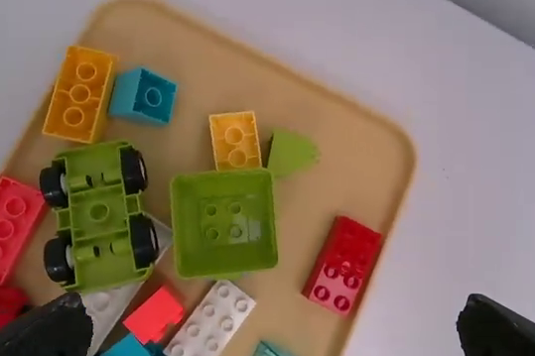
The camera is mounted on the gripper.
Please estimate how far the orange block located at column 80, row 93 lies ahead of the gripper tips along its pointing axis. Use a full sentence. Along the gripper's pointing direction, the orange block located at column 80, row 93 lies ahead of the fingertips by 192 mm.
In the gripper frame, how far must I translate up or down so I'm aligned with the orange block located at column 80, row 93? Use a full sentence. In the wrist view, the vertical jog that puts the tool tip in line with the orange block located at column 80, row 93 is 7 mm up.
Is the red block located at column 341, row 266 leftwards compared to the claw? no
Looking at the image, how far left or right of the fingertips is the smaller yellow-orange block located at column 236, row 142? Use a full sentence. The sideways correction needed to align the end effector with the smaller yellow-orange block located at column 236, row 142 is 24 mm to the left.
Should you shift left or right to be lined up with the orange block located at column 80, row 93? Use a full sentence. In the photo, the orange block located at column 80, row 93 is found to the left of the gripper.
The smaller yellow-orange block located at column 236, row 142 — how far ahead of the fingertips along the approach axis? Use a full sentence. For the fingertips to be even with the smaller yellow-orange block located at column 236, row 142, the arm must advance 186 mm.
How much approach distance remains between the fingertips and the red block located at column 341, row 266? Use a full sentence. Measured along the approach axis, the fingertips are short of the red block located at column 341, row 266 by 148 mm.
